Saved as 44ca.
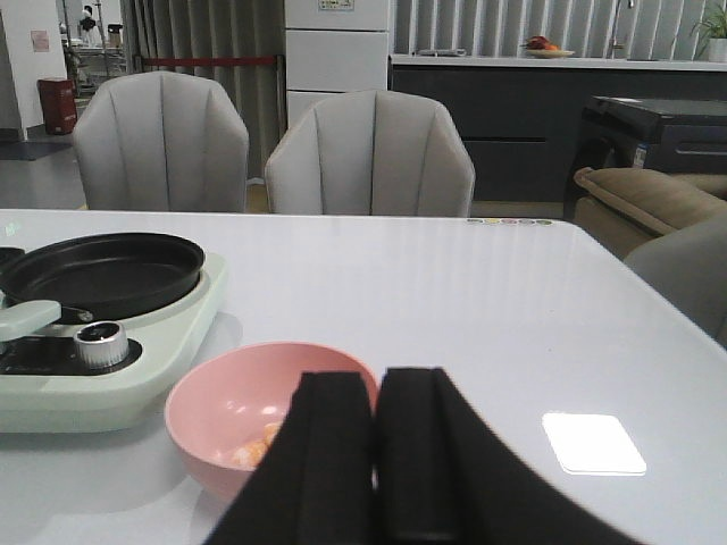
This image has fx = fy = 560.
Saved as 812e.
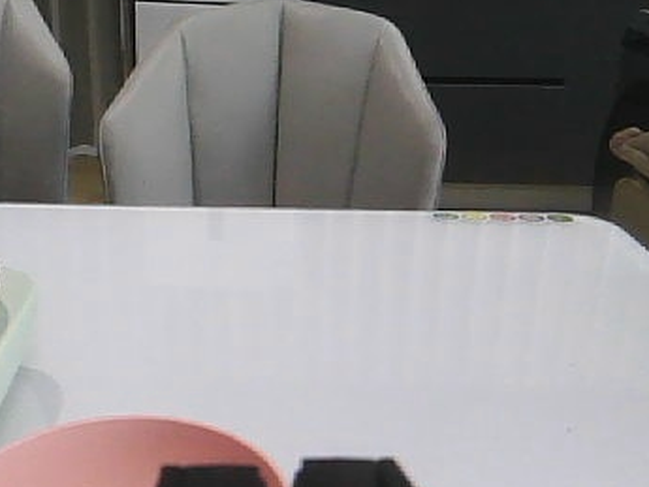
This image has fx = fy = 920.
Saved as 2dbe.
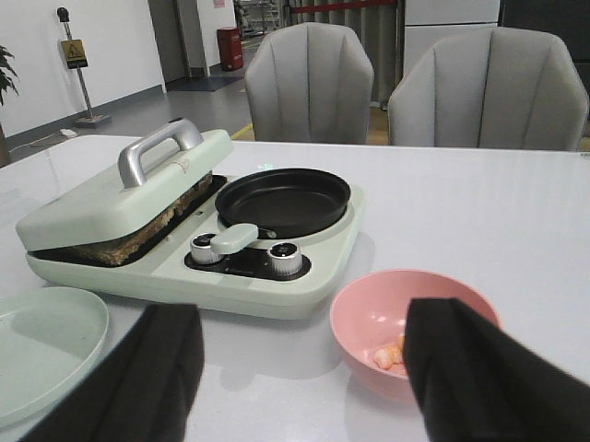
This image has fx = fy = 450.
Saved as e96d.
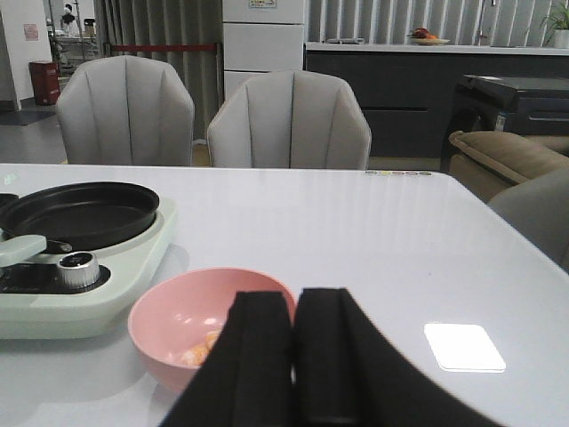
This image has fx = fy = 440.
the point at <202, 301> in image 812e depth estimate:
68.7 cm
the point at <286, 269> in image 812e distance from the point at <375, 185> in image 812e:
55.6 cm
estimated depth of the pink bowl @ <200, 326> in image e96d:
39.3 cm
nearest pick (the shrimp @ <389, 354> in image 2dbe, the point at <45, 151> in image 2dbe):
the shrimp @ <389, 354> in image 2dbe
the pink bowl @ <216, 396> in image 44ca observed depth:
37.9 cm
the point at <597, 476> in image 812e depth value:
49.5 cm
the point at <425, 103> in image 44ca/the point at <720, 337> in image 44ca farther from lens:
the point at <425, 103> in image 44ca
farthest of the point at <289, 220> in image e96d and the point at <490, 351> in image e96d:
the point at <289, 220> in image e96d
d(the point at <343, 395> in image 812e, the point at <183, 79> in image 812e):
85.7 cm
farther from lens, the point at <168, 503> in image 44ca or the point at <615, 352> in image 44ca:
the point at <615, 352> in image 44ca
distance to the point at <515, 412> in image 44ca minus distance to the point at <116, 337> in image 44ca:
6.5 cm
